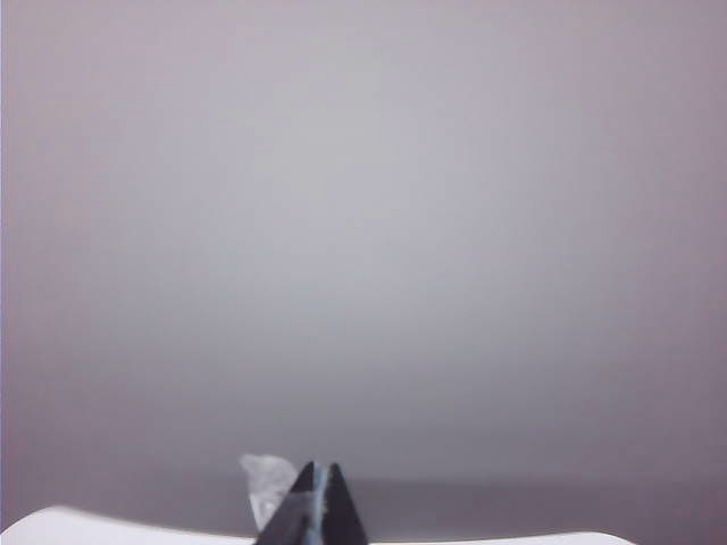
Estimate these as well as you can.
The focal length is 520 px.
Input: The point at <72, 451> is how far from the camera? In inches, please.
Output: The depth is 43.1in.
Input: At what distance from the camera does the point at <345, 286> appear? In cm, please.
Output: I'd say 80.8cm.
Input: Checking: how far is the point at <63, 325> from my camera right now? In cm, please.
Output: Its depth is about 97.7cm.
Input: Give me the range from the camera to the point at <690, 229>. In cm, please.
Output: Maybe 66.4cm.
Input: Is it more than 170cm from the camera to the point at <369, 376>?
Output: no
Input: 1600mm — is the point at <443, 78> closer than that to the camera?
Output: yes
